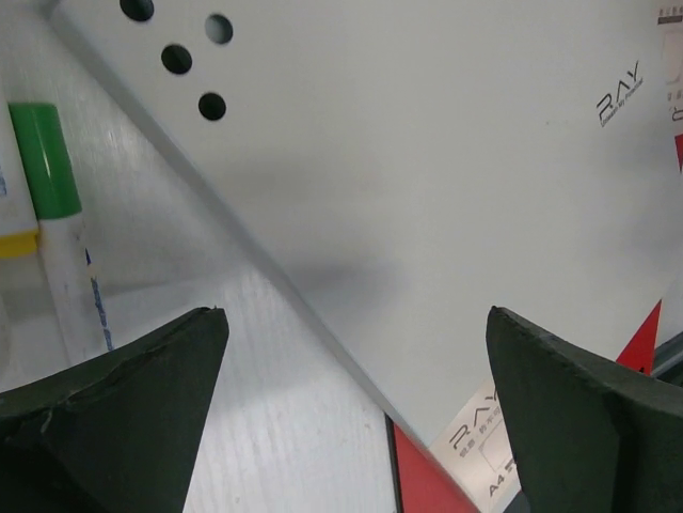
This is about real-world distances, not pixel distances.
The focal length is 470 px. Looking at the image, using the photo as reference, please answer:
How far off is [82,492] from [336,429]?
14.8 centimetres

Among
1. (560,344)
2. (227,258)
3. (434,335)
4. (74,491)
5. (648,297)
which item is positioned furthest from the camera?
(648,297)

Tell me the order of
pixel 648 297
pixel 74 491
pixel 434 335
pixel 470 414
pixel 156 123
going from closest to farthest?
pixel 74 491
pixel 156 123
pixel 434 335
pixel 470 414
pixel 648 297

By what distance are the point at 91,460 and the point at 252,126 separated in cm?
9.8

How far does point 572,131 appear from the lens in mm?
219

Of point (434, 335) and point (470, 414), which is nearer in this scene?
point (434, 335)

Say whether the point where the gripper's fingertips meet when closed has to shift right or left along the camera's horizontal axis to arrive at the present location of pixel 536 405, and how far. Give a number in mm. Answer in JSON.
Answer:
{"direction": "right", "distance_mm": 42}

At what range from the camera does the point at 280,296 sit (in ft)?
0.59

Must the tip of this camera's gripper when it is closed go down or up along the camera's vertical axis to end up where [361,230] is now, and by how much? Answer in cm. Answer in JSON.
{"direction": "up", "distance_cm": 2.9}

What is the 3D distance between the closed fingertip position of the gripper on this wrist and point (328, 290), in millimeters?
22

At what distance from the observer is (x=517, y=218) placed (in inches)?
8.29

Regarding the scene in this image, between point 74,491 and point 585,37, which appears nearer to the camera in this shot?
point 74,491

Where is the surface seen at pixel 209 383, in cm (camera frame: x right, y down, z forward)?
(-3.9, 3.7, 13.8)

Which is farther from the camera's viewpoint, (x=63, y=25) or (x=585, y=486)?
(x=63, y=25)

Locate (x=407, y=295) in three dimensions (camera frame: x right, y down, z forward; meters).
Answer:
(0.026, 0.016, 0.186)

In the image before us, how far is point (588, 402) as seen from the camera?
81mm

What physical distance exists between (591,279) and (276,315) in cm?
18.2

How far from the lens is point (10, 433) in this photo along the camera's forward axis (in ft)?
0.20

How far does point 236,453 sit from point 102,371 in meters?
0.11

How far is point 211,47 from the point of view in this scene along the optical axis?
0.13 m

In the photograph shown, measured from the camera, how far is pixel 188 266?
0.516 ft

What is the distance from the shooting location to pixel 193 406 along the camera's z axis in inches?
4.90

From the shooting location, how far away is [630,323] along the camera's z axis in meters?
0.29

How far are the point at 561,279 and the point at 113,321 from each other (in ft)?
0.69

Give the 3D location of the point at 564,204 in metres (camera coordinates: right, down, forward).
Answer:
(0.111, -0.026, 0.227)

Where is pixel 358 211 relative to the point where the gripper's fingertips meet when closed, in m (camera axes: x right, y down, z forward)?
(0.002, -0.036, 0.018)

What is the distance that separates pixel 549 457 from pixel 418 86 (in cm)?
12.8
